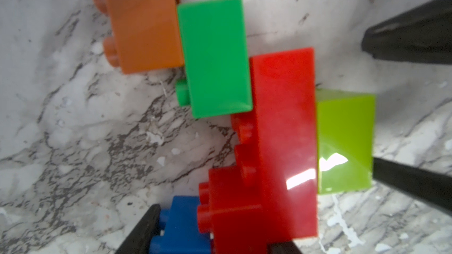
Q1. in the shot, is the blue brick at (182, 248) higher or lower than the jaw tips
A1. lower

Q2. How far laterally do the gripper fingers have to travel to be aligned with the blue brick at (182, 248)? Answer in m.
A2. 0.009 left

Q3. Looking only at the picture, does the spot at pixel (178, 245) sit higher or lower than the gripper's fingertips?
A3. lower

